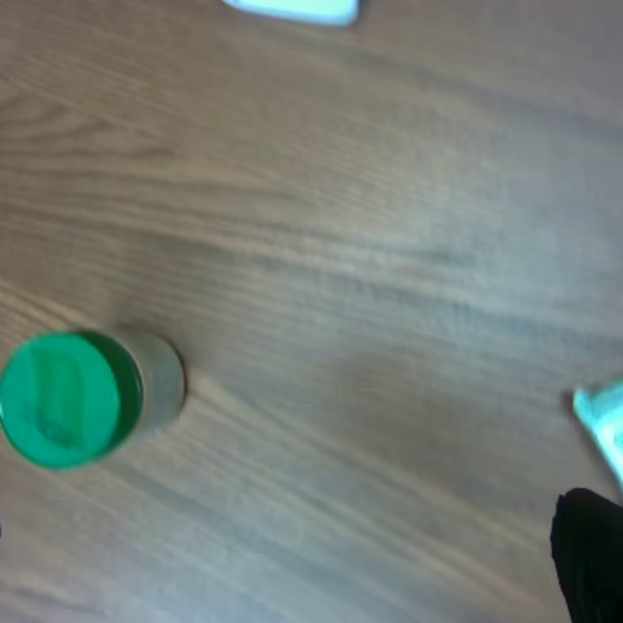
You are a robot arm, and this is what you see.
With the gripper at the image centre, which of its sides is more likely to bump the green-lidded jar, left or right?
left
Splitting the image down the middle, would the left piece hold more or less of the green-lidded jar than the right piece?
more
